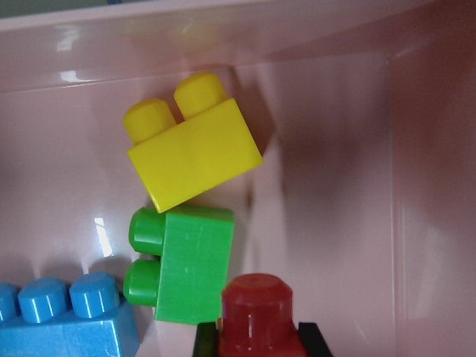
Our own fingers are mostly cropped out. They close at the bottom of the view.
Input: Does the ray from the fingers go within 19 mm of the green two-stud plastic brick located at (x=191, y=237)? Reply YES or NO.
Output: NO.
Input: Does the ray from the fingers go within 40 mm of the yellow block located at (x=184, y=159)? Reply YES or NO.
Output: NO.
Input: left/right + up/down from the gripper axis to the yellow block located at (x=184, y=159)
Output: Left by 35 mm / up by 77 mm.
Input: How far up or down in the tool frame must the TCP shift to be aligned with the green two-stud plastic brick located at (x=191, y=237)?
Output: Up by 35 mm.
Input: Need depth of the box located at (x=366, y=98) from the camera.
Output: 226 mm.
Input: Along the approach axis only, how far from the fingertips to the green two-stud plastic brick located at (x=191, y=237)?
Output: 54 mm.
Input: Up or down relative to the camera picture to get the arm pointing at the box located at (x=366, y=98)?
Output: Up.
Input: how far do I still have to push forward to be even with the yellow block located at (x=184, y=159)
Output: 50 mm.
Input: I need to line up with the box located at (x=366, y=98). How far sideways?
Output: Right by 67 mm.
